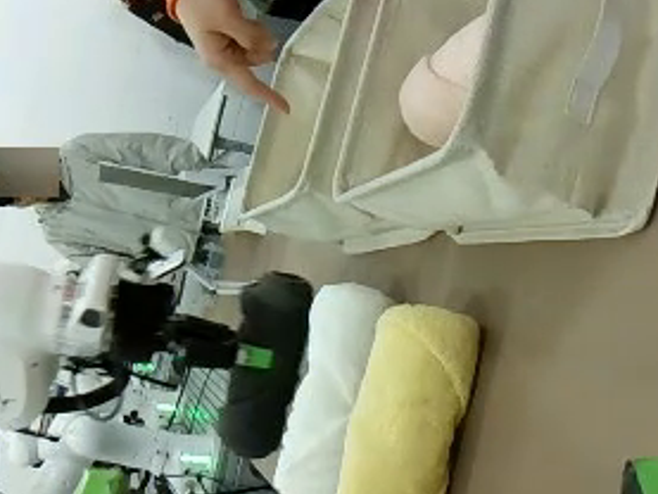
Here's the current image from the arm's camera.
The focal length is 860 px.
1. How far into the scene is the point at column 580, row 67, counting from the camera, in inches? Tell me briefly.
I'd say 18.0 inches.
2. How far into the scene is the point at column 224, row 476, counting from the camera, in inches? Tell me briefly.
I'd say 84.7 inches.
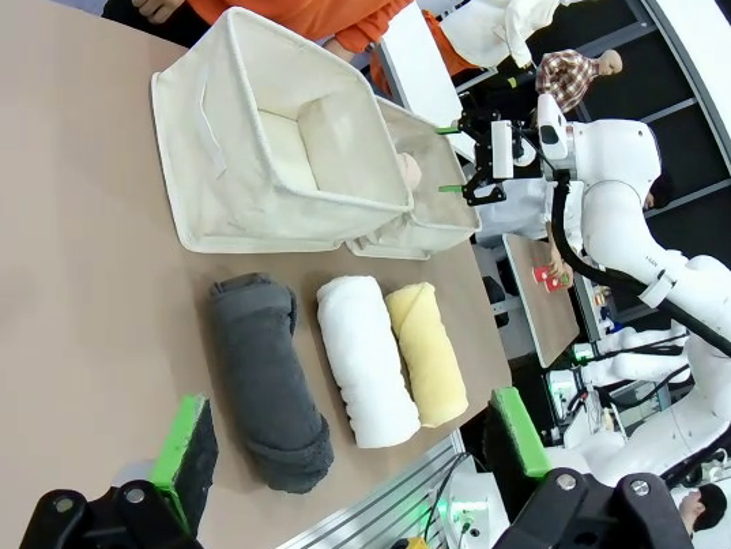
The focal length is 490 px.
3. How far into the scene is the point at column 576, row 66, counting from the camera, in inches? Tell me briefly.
I'd say 110.8 inches.
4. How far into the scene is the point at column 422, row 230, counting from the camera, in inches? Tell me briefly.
I'd say 28.8 inches.
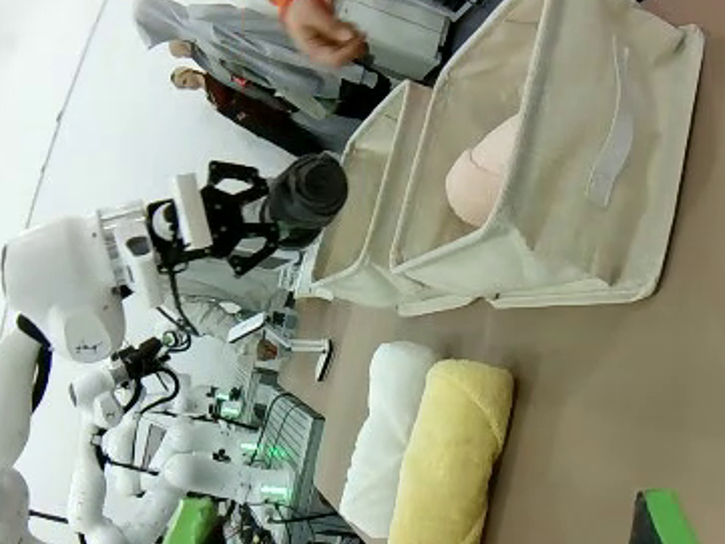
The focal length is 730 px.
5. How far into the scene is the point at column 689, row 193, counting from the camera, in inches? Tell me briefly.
I'd say 18.1 inches.
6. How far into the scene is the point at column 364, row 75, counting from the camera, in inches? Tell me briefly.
I'd say 106.4 inches.
